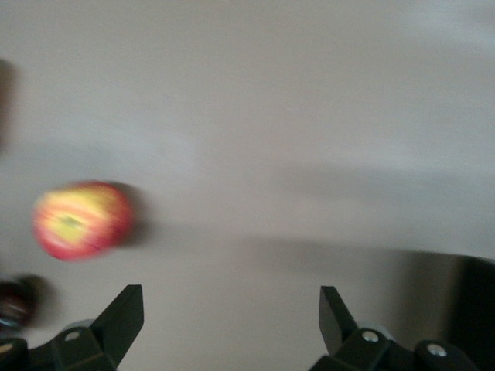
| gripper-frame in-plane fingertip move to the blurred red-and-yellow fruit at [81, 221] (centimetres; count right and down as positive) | -13, -3 |
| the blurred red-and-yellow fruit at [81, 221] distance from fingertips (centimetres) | 16 |
